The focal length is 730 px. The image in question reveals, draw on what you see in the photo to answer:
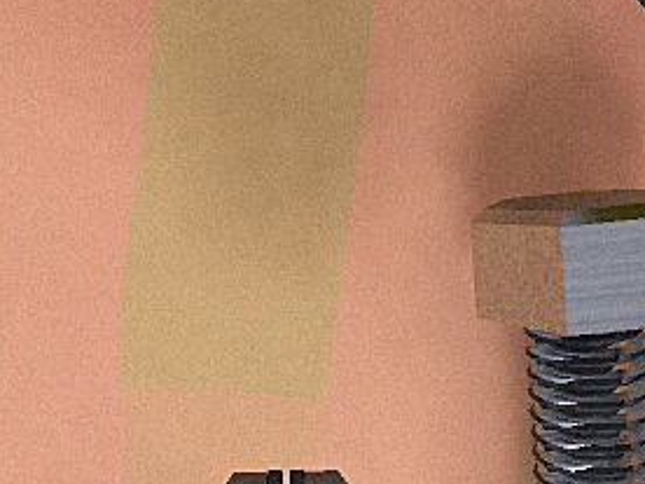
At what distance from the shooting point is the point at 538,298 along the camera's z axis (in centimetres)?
11.2

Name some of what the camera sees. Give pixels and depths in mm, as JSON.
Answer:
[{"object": "bolt", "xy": [597, 436], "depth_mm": 119}]

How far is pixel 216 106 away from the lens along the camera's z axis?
13.2cm

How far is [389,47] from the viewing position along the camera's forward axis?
0.132m

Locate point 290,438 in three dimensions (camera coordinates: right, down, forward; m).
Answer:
(-0.006, 0.037, 0.140)

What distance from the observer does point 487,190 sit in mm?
137

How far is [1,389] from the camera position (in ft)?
0.445

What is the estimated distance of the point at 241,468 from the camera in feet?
0.461

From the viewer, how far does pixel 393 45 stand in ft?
0.434

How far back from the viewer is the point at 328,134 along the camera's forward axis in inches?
5.26
